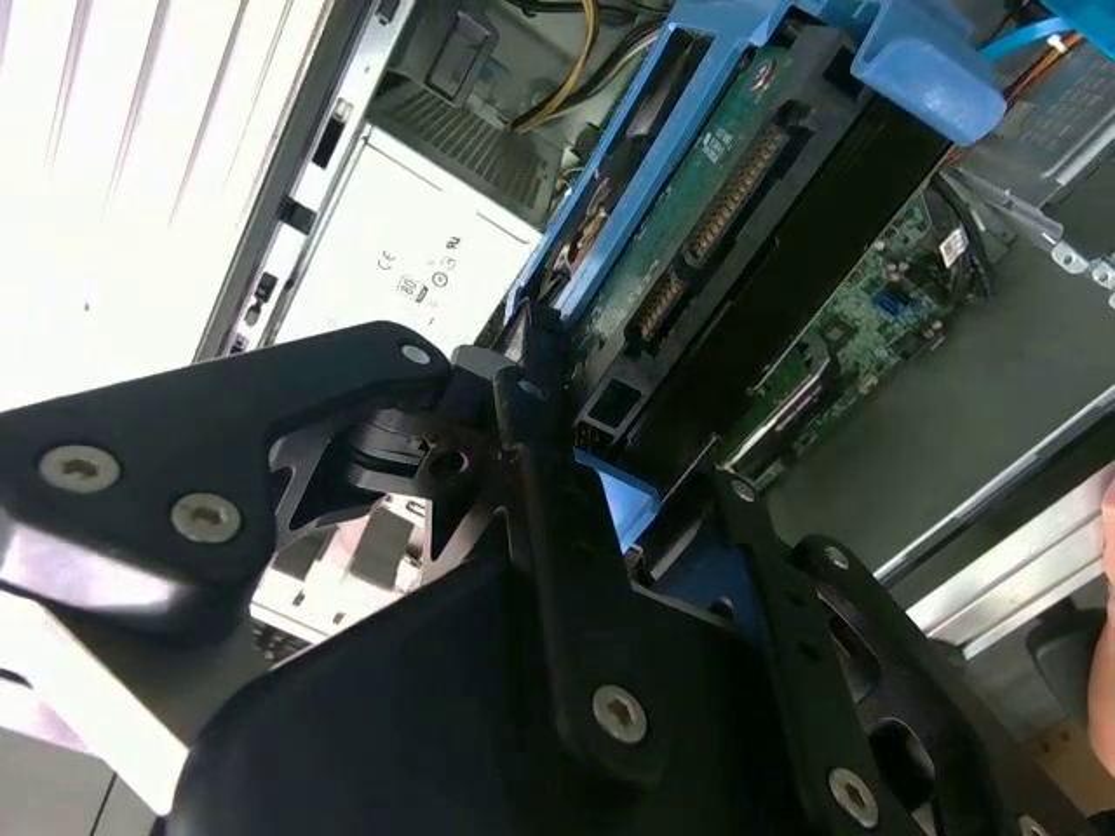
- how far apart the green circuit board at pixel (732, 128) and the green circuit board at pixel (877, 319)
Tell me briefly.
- Straight line: 366 mm.
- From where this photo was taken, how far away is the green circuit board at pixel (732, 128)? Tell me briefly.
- About 112 mm.
